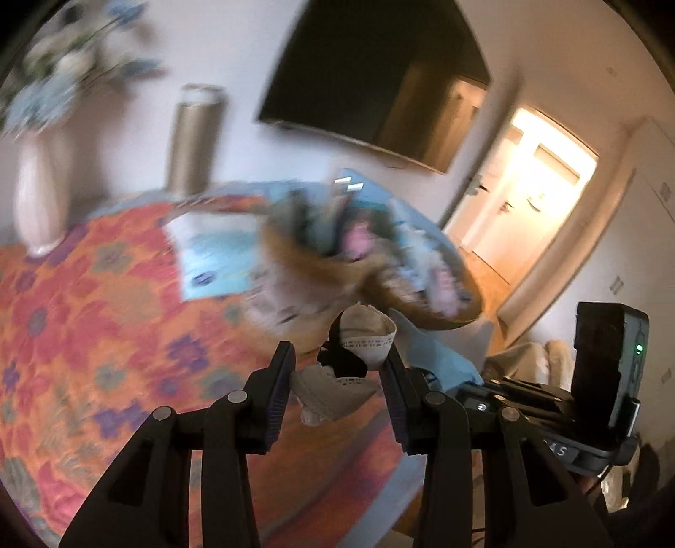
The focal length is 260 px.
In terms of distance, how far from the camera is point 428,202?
4.780 feet

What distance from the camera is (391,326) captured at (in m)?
0.115

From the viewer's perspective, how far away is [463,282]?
16.75 inches

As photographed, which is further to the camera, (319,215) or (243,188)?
(243,188)

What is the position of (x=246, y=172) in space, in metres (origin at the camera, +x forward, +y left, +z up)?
(0.509, 0.193, 0.239)

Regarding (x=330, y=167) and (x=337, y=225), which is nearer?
(x=337, y=225)

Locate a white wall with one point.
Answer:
(236,51)

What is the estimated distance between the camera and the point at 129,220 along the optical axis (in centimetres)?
28.2

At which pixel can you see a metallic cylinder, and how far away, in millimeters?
(194, 138), 326 millimeters

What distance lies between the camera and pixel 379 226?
0.468m

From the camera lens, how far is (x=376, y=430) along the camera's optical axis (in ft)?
0.708

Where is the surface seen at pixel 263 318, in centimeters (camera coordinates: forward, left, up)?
(21.8, 6.1, -3.2)

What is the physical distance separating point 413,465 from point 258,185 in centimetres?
57.3

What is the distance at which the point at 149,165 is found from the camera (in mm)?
335

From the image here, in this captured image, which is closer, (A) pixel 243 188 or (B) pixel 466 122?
(A) pixel 243 188

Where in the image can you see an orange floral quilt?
[96,304]

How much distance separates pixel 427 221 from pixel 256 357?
48.3 centimetres

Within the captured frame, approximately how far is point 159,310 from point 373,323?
22.3 cm

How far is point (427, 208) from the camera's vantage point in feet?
4.945

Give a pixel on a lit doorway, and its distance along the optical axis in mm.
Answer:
[527, 202], 2849 mm

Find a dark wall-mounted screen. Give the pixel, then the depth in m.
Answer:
(371, 84), 0.424 m

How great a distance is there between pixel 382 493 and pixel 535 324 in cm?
210.9
